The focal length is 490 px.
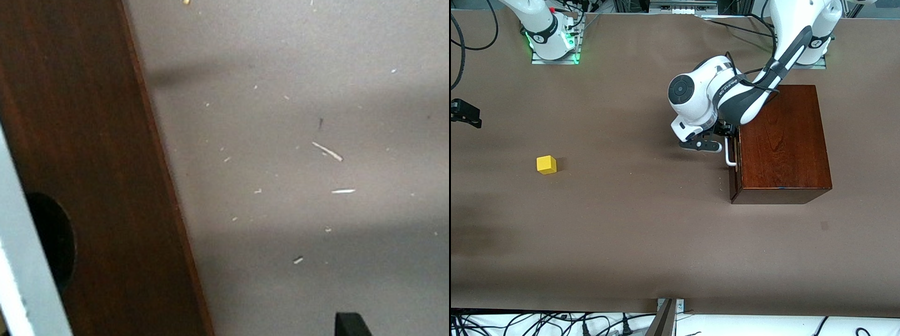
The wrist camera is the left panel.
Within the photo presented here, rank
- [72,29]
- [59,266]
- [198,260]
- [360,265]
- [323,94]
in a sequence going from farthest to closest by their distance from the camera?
[198,260] > [360,265] > [323,94] > [72,29] > [59,266]

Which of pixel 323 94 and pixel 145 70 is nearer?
pixel 323 94

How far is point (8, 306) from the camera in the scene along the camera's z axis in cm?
11.9

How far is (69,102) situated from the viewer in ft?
0.640

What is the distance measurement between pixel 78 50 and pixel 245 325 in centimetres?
18.4

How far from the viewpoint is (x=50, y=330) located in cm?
12.6

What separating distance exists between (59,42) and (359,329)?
15.4cm

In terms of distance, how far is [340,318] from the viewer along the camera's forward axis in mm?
145

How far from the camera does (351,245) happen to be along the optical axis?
25.6 cm

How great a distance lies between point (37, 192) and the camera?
169mm

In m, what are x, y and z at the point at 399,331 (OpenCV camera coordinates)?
(0.094, 0.088, 0.263)

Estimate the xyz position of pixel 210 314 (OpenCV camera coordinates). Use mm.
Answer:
(-8, 88, 297)

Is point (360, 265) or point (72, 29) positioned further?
point (360, 265)

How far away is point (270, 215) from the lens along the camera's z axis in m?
0.264

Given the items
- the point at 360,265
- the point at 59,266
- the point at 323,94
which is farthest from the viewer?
the point at 360,265

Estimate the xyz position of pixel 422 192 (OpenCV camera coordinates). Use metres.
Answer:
(0.096, 0.012, 0.236)

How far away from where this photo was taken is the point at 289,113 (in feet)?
0.799

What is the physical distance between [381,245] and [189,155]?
0.111 meters

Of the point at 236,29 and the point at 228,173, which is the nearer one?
the point at 236,29

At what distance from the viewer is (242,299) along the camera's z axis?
11.29 inches

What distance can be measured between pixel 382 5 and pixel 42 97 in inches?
5.95

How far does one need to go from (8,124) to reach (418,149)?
17.9cm

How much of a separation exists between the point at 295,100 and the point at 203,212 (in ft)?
0.275
